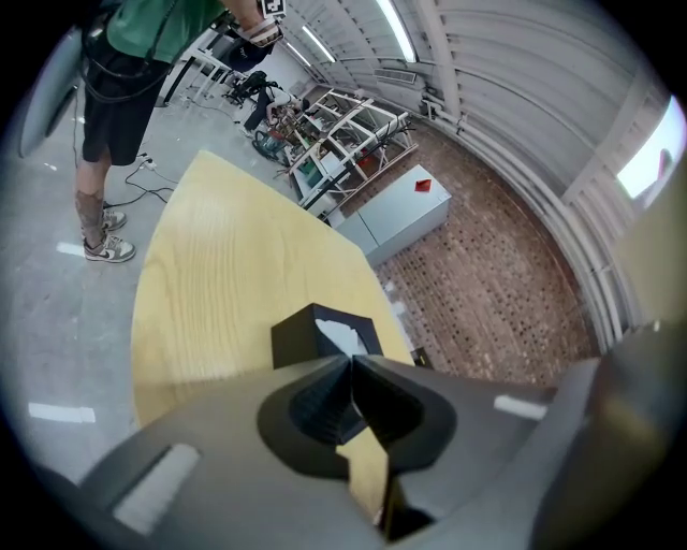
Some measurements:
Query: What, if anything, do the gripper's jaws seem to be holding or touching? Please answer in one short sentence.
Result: The jaws are at the white tissue sticking out of the dark box, and appear to be touching it.
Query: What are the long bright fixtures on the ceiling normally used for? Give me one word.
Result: Lighting
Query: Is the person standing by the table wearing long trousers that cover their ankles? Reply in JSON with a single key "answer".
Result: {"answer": "no"}
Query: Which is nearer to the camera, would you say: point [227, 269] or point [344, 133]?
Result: point [227, 269]
